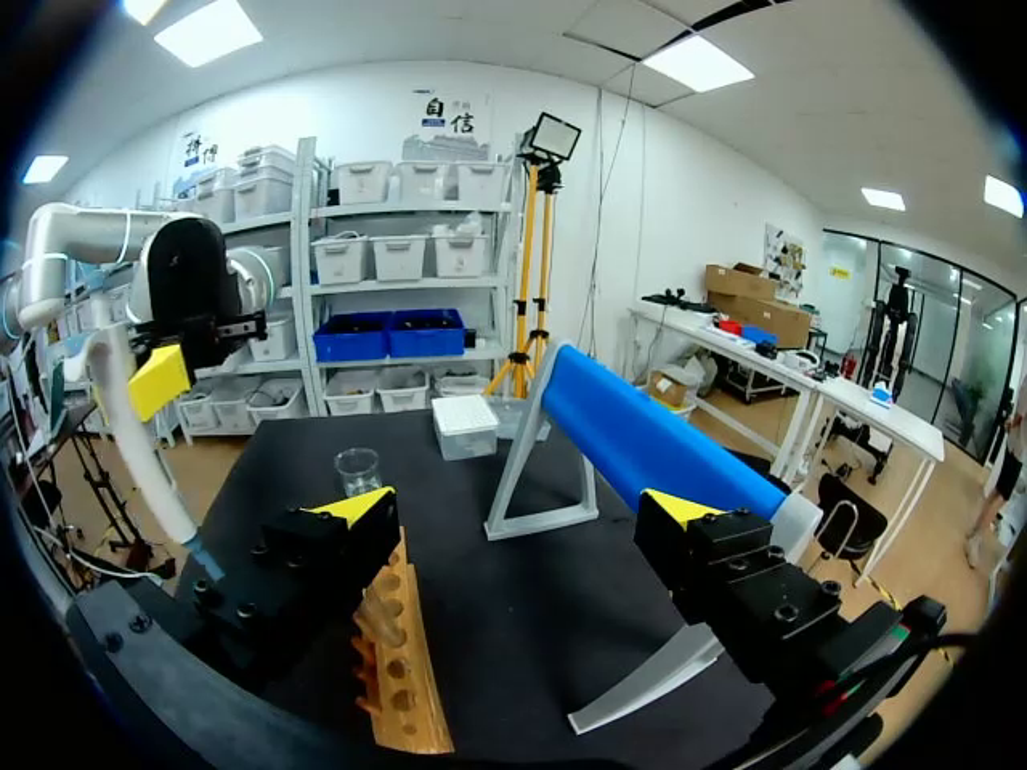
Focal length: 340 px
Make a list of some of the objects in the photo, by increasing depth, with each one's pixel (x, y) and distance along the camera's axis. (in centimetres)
1. white storage bin: [466, 427]; 57.8 cm
2. white storage bin: [360, 182]; 139.4 cm
3. white storage bin: [339, 260]; 146.4 cm
4. white storage bin: [422, 182]; 152.9 cm
5. white storage bin: [230, 397]; 153.3 cm
6. white storage bin: [397, 259]; 154.7 cm
7. white storage bin: [280, 344]; 158.0 cm
8. white storage bin: [478, 183]; 160.1 cm
9. blue plastic bin: [357, 336]; 163.9 cm
10. white storage bin: [458, 255]; 165.7 cm
11. white storage bin: [275, 400]; 166.7 cm
12. blue plastic bin: [413, 332]; 171.1 cm
13. white storage bin: [400, 389]; 184.4 cm
14. white storage bin: [347, 392]; 188.8 cm
15. white table: [690, 326]; 193.9 cm
16. cardboard box: [790, 323]; 232.0 cm
17. cardboard box: [721, 279]; 261.8 cm

